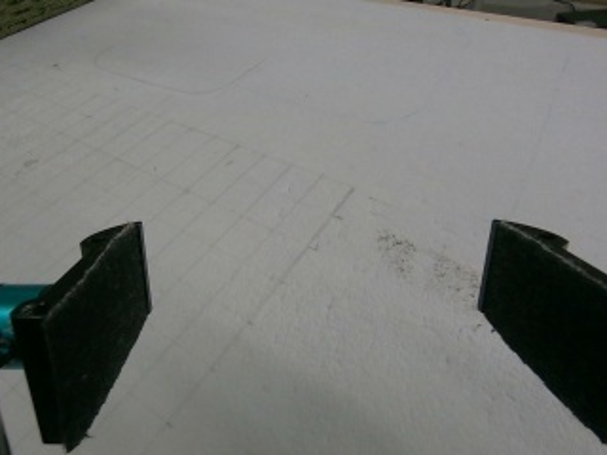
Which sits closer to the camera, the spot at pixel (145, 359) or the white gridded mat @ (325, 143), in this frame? spot at pixel (145, 359)
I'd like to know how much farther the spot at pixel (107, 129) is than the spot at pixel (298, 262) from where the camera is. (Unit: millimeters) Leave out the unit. 79
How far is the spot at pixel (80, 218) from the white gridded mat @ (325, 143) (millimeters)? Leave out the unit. 146
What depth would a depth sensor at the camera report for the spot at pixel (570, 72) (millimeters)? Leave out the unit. 306
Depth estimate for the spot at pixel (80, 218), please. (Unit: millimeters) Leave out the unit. 210
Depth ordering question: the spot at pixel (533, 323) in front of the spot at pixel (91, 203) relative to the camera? yep
